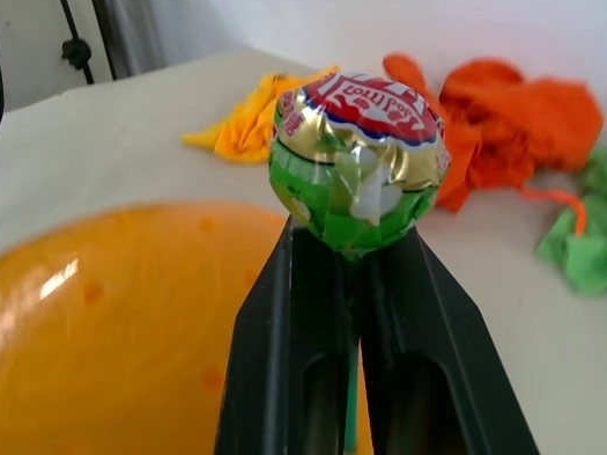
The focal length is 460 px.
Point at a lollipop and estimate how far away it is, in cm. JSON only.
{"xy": [361, 159], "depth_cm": 6.2}
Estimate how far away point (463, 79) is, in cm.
57.6
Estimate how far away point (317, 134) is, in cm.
6.4
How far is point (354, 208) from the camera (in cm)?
6.4
